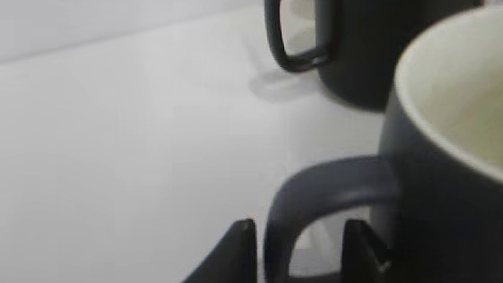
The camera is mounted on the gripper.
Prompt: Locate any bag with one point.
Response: I can't find the bag in this picture.

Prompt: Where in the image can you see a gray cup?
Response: [484, 193]

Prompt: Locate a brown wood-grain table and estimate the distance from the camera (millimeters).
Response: There isn't a brown wood-grain table in this view.

